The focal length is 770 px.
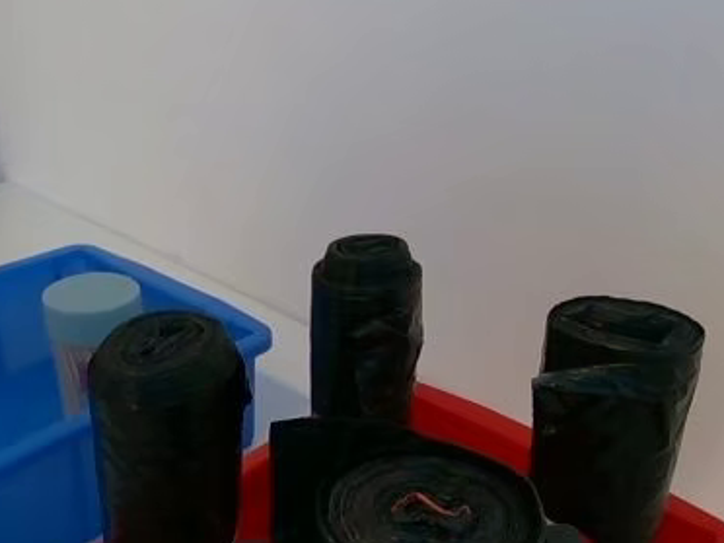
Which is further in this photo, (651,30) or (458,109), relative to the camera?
(458,109)

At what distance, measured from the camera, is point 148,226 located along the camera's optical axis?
659 mm

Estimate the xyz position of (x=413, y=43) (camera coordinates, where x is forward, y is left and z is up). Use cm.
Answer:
(43.2, -2.9, 12.5)

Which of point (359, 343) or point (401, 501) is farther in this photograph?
point (359, 343)

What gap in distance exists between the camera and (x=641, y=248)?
0.374 meters

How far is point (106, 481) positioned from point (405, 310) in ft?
0.385

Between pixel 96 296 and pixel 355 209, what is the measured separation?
170mm

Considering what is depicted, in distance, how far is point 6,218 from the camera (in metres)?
0.706

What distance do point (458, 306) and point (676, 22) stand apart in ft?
0.647

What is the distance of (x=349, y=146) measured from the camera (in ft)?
1.588

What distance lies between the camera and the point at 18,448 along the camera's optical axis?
0.311m

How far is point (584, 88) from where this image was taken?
14.67 inches

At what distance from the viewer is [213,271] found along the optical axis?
0.616 m

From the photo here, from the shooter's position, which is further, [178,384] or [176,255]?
[176,255]

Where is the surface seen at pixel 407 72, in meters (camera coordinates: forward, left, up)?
(0.440, -0.026, 0.112)

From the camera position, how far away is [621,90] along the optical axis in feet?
1.183

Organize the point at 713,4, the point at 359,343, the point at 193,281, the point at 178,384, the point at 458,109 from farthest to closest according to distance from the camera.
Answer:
the point at 193,281 → the point at 458,109 → the point at 713,4 → the point at 359,343 → the point at 178,384

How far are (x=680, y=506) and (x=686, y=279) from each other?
0.378 feet

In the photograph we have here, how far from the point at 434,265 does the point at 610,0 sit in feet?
0.583

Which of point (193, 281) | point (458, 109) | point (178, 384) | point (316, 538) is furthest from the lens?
point (193, 281)

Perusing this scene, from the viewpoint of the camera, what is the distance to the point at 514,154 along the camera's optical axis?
1.338ft

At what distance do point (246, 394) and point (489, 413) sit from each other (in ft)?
0.554

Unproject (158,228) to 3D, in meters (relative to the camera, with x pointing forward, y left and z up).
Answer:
(0.649, 0.169, 0.035)
